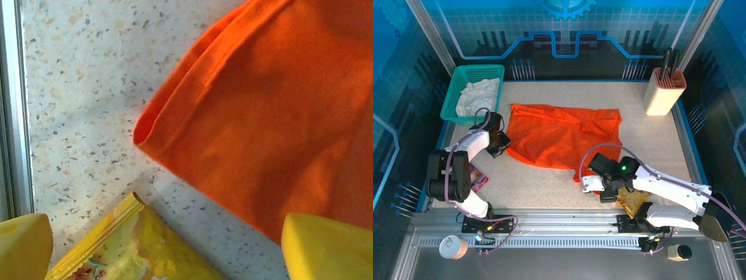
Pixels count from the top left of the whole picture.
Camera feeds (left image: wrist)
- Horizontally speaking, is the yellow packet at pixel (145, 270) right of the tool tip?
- No.
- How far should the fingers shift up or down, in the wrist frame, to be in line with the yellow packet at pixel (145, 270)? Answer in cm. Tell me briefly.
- Nudge it 8.1 cm down.
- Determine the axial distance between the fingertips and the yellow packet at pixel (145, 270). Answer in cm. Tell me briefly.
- It's 4.7 cm.
